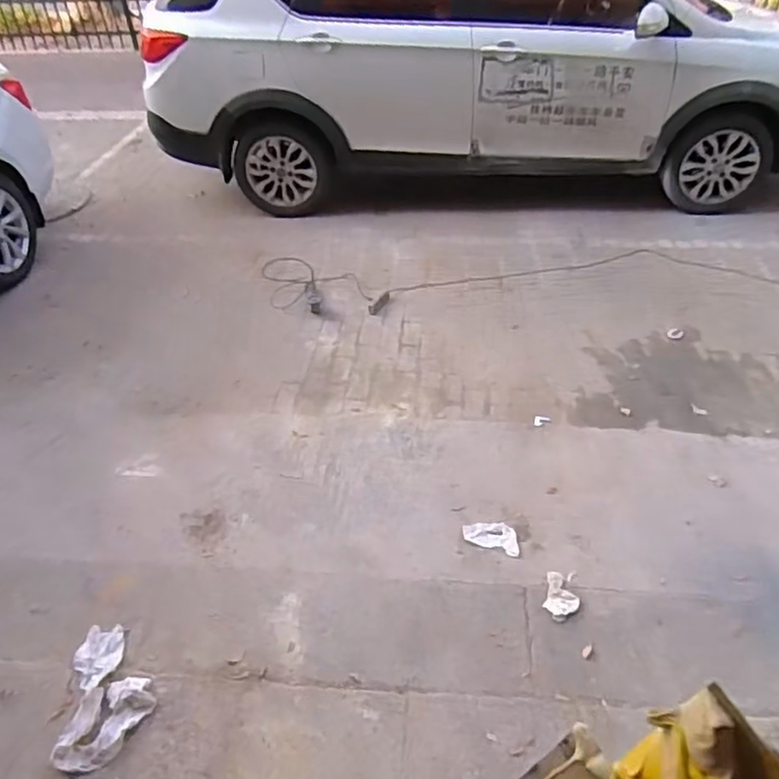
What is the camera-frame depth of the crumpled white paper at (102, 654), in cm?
161.8
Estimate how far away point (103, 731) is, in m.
1.459
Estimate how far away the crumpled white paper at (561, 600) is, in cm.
171.4
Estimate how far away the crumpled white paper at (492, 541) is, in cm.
191.6
